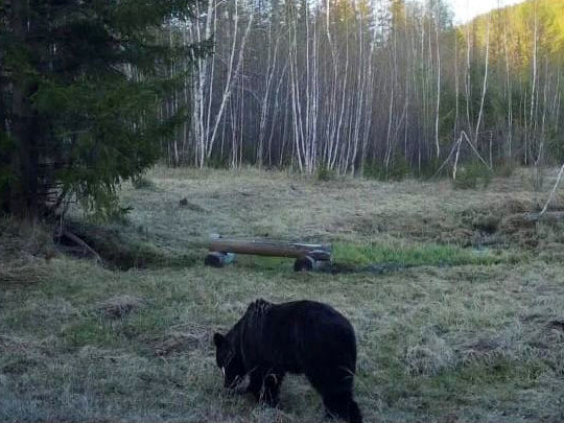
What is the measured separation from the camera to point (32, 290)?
941cm

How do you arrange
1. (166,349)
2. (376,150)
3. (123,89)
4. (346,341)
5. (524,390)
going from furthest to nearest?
(376,150) > (123,89) > (166,349) > (524,390) > (346,341)

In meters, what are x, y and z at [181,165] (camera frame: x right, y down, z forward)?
(-4.35, -1.99, 30.08)

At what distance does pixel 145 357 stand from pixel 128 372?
0.55 meters

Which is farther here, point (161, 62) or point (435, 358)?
point (161, 62)

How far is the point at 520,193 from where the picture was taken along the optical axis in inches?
864

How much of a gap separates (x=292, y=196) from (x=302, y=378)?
14802 millimetres

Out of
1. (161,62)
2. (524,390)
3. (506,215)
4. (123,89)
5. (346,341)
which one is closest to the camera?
(346,341)

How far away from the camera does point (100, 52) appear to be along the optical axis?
12.1 meters

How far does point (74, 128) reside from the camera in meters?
11.1

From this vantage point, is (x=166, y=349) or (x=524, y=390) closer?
(x=524, y=390)

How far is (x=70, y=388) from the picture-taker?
595 centimetres

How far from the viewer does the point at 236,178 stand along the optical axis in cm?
2502

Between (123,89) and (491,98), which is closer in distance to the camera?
(123,89)

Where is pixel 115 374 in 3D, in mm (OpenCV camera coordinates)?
(-1521, 1488, 6370)

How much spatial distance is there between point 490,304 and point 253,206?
1096 centimetres

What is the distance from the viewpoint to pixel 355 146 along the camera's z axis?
30454 millimetres

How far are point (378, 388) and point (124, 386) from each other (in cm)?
222

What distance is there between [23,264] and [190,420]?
598 centimetres

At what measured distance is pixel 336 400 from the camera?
5071 mm

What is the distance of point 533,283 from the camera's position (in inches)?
402

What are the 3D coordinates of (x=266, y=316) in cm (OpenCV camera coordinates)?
(-13, 88, 580)

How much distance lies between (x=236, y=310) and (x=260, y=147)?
23.2m
